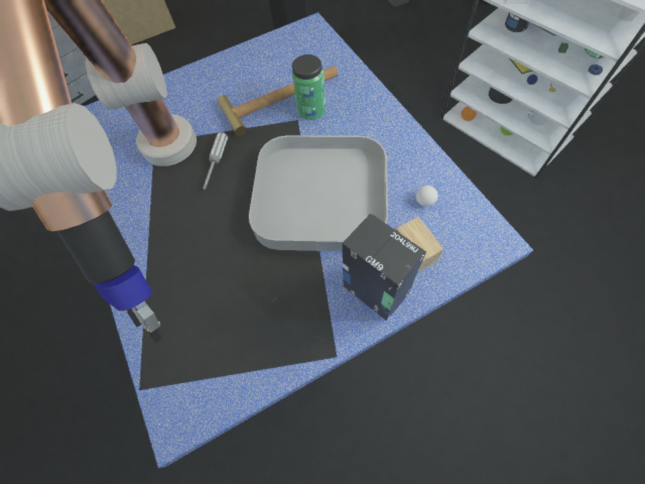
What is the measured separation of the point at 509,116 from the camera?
1702 millimetres

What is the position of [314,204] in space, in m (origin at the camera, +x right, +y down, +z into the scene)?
(-0.015, -0.075, 0.768)

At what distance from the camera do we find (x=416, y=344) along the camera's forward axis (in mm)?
1443

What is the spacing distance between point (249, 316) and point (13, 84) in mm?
447

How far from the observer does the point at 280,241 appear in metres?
0.70

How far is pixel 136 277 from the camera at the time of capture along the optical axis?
1.519 ft

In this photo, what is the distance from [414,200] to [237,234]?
35.3 cm

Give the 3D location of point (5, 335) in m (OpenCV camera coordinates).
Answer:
(-1.272, 0.374, 1.555)

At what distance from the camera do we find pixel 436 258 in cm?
68.1

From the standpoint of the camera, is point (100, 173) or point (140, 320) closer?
point (100, 173)

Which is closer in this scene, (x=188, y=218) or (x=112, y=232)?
(x=112, y=232)

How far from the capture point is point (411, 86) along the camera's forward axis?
203.9 cm

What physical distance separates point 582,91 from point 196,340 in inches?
58.46

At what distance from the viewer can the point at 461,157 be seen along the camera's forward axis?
181.3 centimetres

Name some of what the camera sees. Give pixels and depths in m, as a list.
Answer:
- box [380, 265]: 0.516 m
- ball [426, 196]: 0.722 m
- hammer [260, 103]: 0.876 m
- tray [316, 191]: 0.781 m

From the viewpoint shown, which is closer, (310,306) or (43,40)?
(43,40)

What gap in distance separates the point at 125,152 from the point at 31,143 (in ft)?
1.72

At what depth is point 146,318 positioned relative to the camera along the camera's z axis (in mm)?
467
